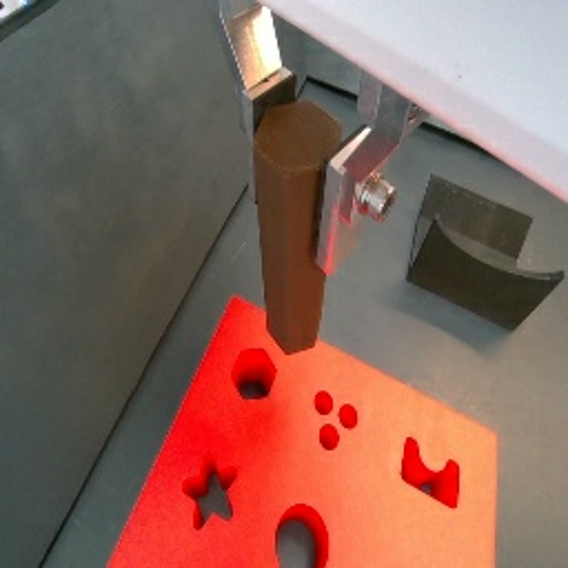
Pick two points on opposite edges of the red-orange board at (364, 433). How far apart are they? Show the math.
Actual span ≈ 24.7 cm
Opposite edges: (169, 433), (493, 433)
Apparent span = 493 - 169 = 324 px
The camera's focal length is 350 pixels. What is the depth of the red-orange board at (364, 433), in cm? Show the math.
Depth = focal length · actual span / apparent span = 350 · 24.7 / 324 = 26.7 cm
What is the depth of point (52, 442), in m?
0.26
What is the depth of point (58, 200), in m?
0.27
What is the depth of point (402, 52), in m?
0.07
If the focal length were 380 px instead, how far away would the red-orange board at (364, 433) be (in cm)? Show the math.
Depth = focal length · actual span / apparent span = 380 · 24.7 / 324 = 29.0 cm
